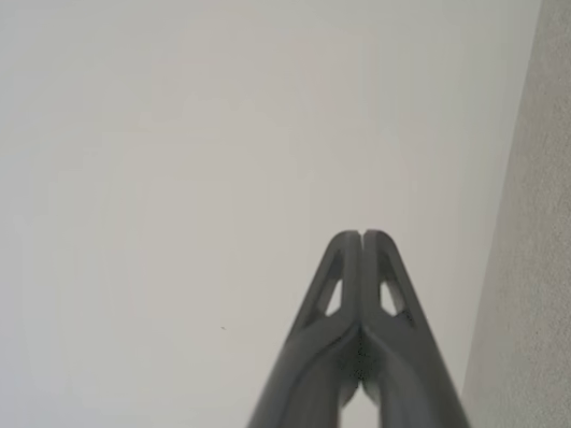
Tell me how far into the scene pixel (252, 75) sits, measured from the camera. Give it in inches. A rough figure will do.
Answer:
22 inches
What is the true 3D distance from pixel (242, 102) to pixel (313, 75), in inches? A rough figure will do.
Answer:
3 inches
Checking: how far is pixel (130, 208) from pixel (461, 197), in inches? A rough figure will do.
Answer:
16 inches
